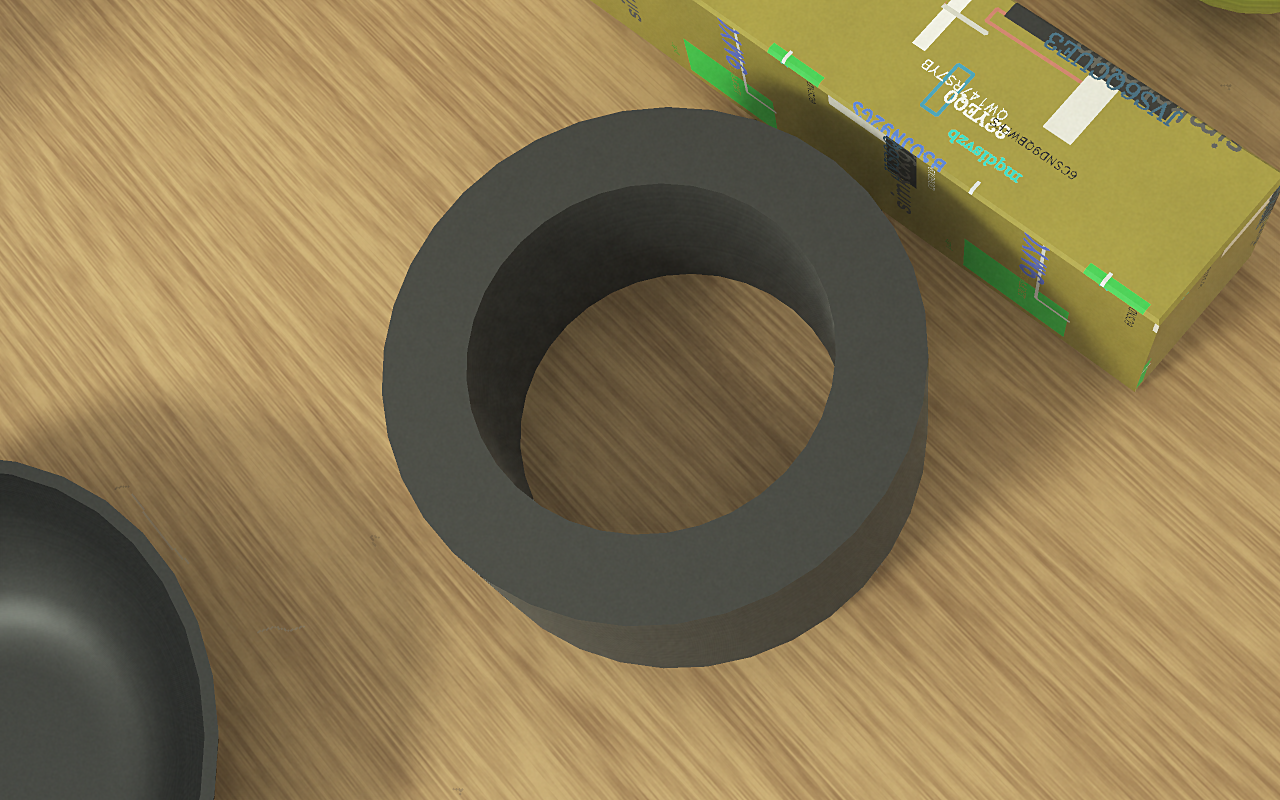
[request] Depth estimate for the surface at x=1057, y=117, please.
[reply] 13.3 inches or so.
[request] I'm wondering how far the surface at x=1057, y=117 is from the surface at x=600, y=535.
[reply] That's roughly 5.1 inches.
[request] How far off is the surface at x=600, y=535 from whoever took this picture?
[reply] Around 12.5 inches.
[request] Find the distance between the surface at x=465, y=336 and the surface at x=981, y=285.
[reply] That's roughly 4.8 inches.
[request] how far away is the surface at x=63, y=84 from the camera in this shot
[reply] The depth is 17.0 inches.
